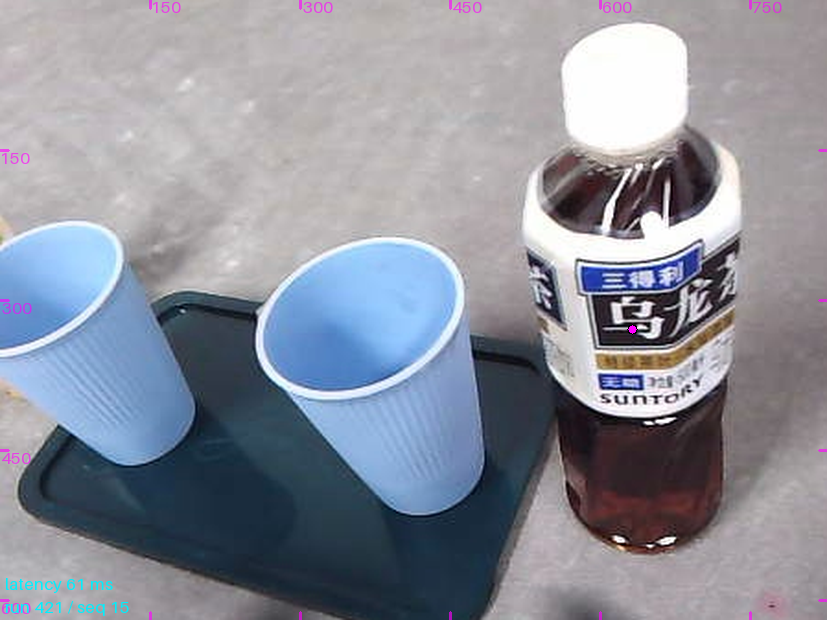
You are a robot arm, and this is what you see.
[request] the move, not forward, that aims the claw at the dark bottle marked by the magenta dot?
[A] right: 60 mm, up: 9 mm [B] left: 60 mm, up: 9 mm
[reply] [A]
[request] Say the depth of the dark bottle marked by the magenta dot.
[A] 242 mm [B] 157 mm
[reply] [A]
